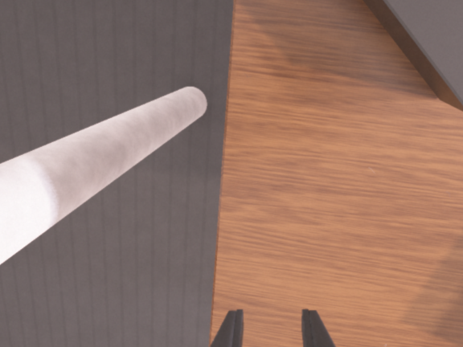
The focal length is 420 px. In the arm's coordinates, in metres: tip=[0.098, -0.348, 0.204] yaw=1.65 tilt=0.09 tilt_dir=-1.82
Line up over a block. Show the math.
Block: at (458, 42)
Where the gripper would land: (294, 152)
Gap right in the picture ≈ 0.083 m
Gap up in the picture ≈ 0.074 m
Picture right, in the arm's axes = (cos(yaw), sin(yaw)) = (cos(1.65), sin(1.65)) = (-0.079, 0.997)
Picture up, in the arm's axes = (-sin(yaw), cos(yaw)) = (-0.997, -0.079)
Move = gap right × picture right + gap up × picture up = 0.083 × (-0.079, 0.997) + 0.074 × (-0.997, -0.079) = (-0.080, 0.077) m
New position = tip + move = (0.098, -0.348) + (-0.080, 0.077) = (0.018, -0.271) m
Distance to move = √((-0.080)² + 0.077²) = 0.111 m
Lined up to begin with (within 0.02 m)? 0.111 ≥ 0.02, so no
